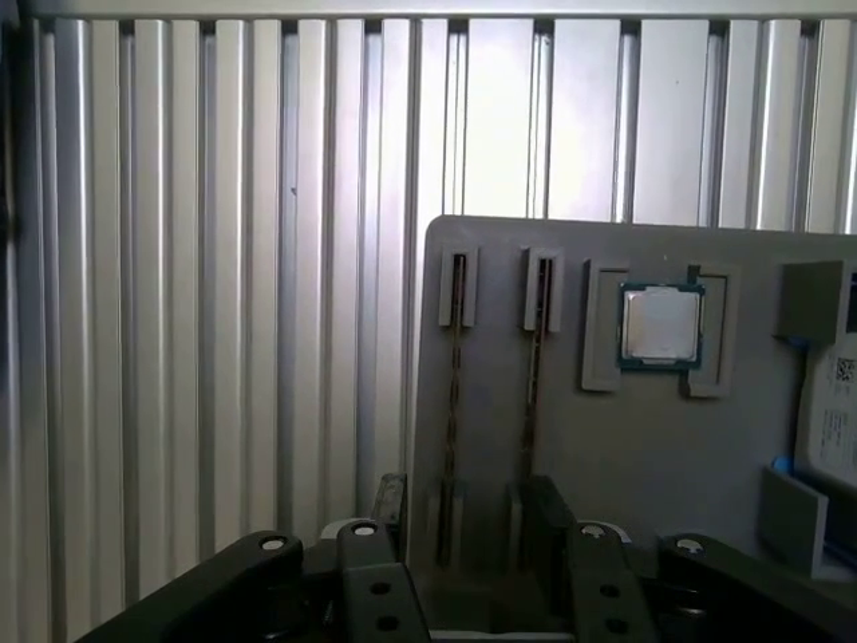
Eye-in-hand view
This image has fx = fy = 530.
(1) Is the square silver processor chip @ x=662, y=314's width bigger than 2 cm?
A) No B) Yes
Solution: B
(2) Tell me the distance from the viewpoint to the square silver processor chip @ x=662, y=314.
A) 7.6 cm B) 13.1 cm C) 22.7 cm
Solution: C
